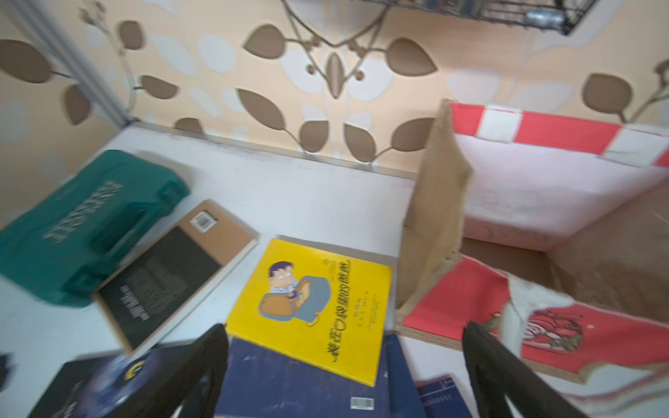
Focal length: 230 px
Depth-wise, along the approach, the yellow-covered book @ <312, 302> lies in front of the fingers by 7.2 in.
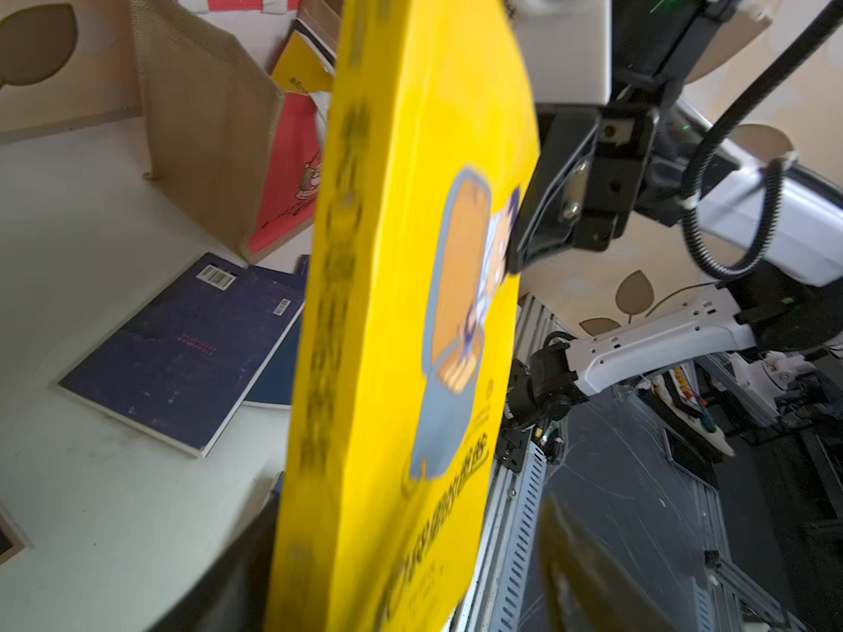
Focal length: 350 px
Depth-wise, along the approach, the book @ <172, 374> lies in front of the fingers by 9.5 in.
